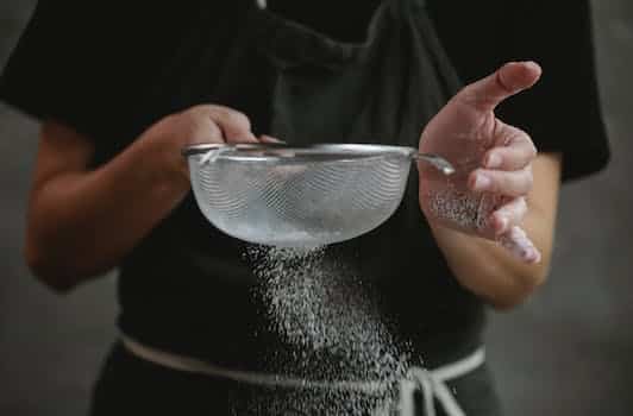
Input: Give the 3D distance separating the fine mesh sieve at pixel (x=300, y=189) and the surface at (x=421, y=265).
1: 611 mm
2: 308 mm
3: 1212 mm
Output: 2
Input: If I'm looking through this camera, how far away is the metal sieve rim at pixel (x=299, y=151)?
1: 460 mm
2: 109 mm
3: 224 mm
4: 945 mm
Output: 4
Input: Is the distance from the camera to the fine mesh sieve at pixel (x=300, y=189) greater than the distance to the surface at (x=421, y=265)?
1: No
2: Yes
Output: 1
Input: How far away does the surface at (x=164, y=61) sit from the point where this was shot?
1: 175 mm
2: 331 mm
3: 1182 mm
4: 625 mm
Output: 3
